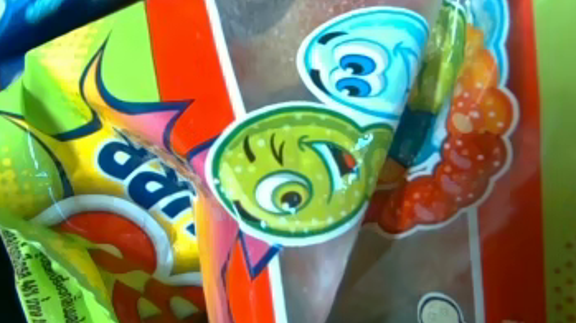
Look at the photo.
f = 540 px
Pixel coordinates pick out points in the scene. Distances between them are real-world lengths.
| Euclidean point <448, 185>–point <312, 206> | 2 centimetres |
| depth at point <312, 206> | 8 centimetres |
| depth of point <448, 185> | 9 centimetres |
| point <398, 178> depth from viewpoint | 9 centimetres |
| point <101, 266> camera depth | 10 centimetres |
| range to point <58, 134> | 10 centimetres |
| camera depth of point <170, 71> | 9 centimetres |
